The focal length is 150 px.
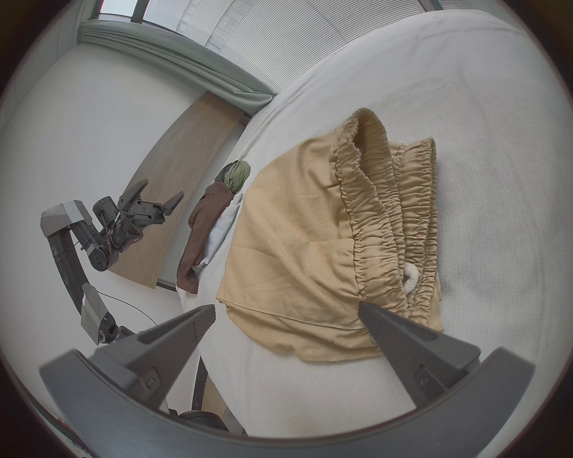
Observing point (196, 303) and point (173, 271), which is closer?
point (196, 303)

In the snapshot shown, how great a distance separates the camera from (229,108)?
105.4 cm

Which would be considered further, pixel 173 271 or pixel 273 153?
pixel 173 271

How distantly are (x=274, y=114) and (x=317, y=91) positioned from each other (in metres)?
0.242

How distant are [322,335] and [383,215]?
0.095 m

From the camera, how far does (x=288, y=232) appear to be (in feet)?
0.486

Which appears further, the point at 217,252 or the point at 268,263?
the point at 217,252

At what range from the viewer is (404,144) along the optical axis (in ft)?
0.377

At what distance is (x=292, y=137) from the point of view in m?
0.317

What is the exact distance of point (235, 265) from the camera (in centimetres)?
17.6

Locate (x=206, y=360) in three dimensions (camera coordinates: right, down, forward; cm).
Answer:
(-15.2, 25.2, 22.0)

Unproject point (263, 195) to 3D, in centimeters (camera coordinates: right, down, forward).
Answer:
(-2.9, -4.6, 20.4)

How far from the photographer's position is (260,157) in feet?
1.399

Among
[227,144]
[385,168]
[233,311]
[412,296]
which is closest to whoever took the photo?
[412,296]

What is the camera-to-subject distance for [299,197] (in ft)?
0.515

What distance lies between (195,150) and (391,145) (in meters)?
1.155

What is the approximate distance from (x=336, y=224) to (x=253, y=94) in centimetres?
132.0

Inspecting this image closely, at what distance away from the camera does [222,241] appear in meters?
0.392

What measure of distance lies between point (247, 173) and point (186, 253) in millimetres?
315

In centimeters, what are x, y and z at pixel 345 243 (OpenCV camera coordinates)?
(4.2, 1.0, 10.5)

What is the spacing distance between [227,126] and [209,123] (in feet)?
0.489

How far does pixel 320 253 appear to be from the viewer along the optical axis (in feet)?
0.380

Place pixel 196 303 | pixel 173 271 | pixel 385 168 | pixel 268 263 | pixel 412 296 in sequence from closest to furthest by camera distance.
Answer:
pixel 412 296, pixel 385 168, pixel 268 263, pixel 196 303, pixel 173 271
